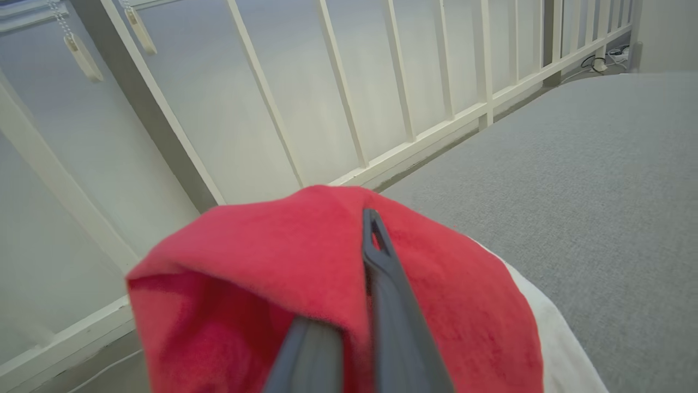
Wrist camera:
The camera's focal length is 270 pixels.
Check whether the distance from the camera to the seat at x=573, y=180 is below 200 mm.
no

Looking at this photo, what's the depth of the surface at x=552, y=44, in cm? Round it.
119 cm or so.

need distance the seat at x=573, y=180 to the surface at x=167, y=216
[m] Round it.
Somewhere around 0.88 m.

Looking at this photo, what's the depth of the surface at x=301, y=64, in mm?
The camera is 727 mm from the surface at x=301, y=64.

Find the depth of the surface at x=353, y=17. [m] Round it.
About 0.72 m from the camera.

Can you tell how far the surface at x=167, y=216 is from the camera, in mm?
I'd estimate 742 mm.

